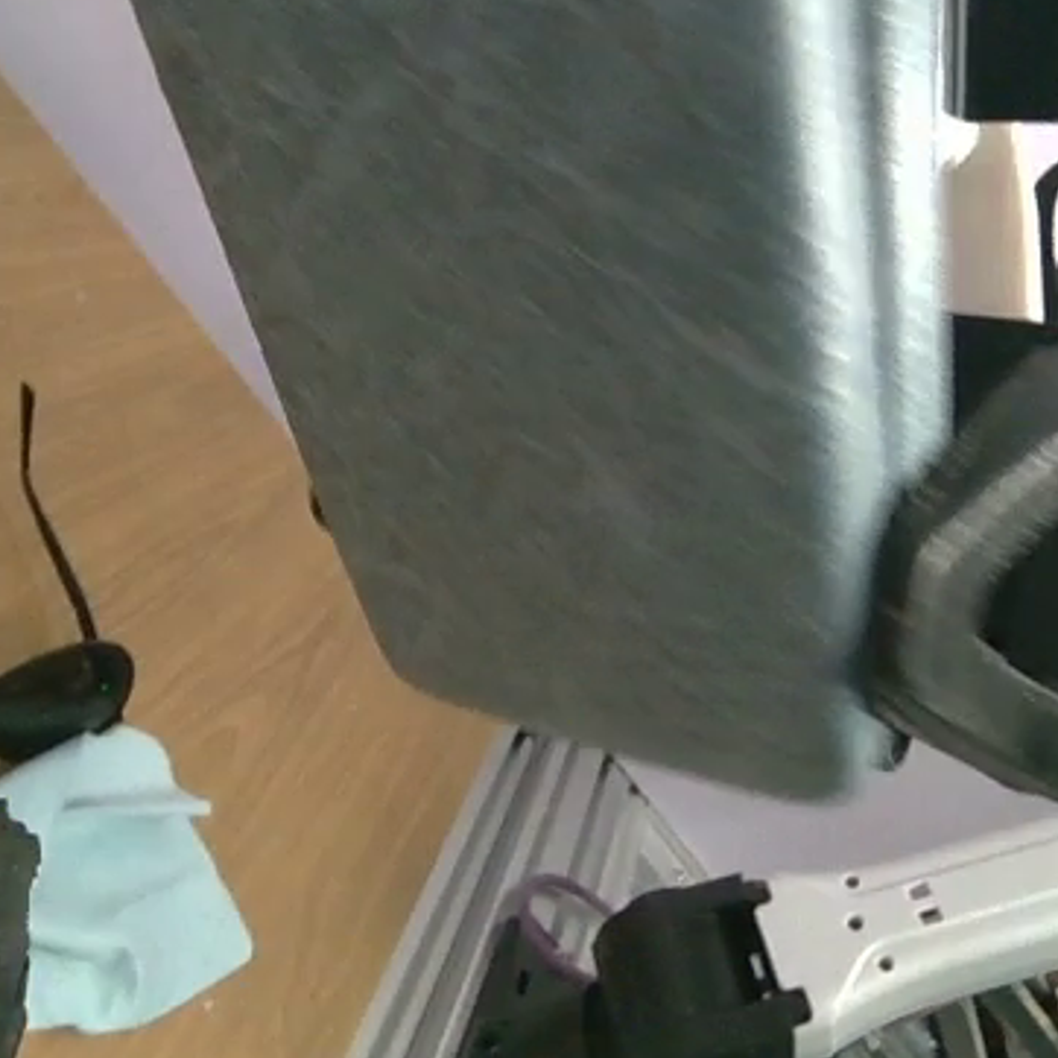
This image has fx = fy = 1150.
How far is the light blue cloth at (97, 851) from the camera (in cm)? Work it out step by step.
Physical span ≈ 9.8 cm
Opposite edges: (65, 746), (149, 1017)
Apparent span = √((149 − 65)² + (1017 − 746)²) = 284 px
Distance from the camera = focal length × physical span / apparent span = 1150 × 9.8 / 284 = 39.7 cm
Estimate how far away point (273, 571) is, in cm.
61.4
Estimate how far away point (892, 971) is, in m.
0.438
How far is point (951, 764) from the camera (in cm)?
75.8
